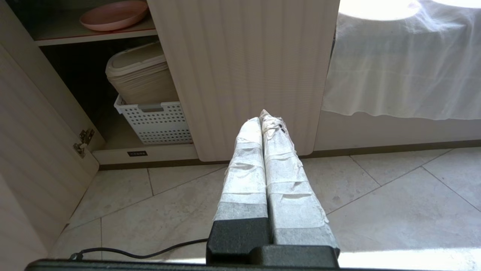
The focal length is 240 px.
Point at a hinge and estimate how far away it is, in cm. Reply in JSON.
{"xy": [85, 136], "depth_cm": 83.6}
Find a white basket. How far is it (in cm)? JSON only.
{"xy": [156, 119], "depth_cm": 82.7}
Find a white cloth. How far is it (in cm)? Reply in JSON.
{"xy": [404, 73], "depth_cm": 63.7}
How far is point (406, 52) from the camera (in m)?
0.597
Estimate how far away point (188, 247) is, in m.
0.715
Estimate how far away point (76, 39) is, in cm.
66.2
